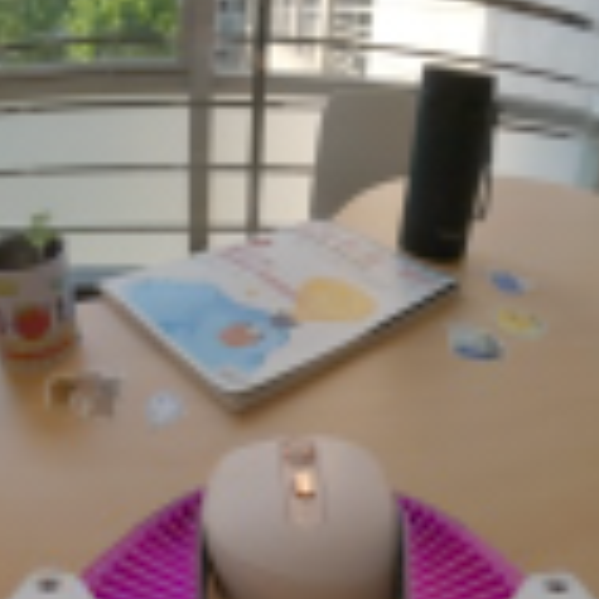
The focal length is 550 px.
Q1. Say the depth of the point at column 204, row 110. Roughly is fine. Don't use digits.
A1. one thousand six hundred forty-three millimetres

Q2. Which is closer: the point at column 318, row 551, the point at column 78, row 595?
A2. the point at column 78, row 595

Q3. nearer the camera? the point at column 198, row 236 or the point at column 104, row 507
A3. the point at column 104, row 507

Q4. For this photo, is the point at column 463, row 362 or the point at column 482, row 148 closer to the camera?
A4. the point at column 463, row 362

Q5. How far do you reckon the point at column 198, row 236 is from the point at column 482, row 148? Roughly is fine. Don't use digits.
A5. one thousand three hundred ninety-eight millimetres

